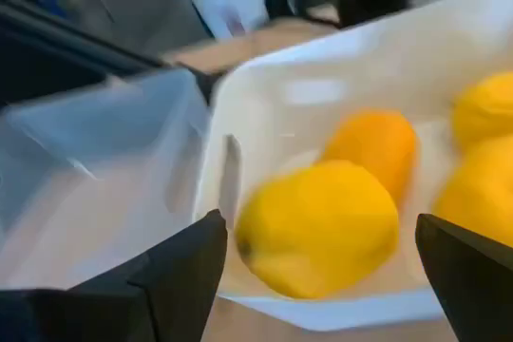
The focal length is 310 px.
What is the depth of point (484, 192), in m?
0.13
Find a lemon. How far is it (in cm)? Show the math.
Pixel: (373, 141)
Opposite edges: (340, 126), (412, 166)
Apparent size = sqrt((412 - 340)^2 + (166 - 126)^2) = 82 px
Actual size ≈ 4.5 cm
Depth = focal length * actual size / apparent size = 310 * 4.5 / 82 = 17.0 cm
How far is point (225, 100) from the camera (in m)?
0.18
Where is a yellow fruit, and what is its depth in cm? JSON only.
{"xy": [316, 229], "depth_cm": 12.4}
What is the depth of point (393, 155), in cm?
15.8
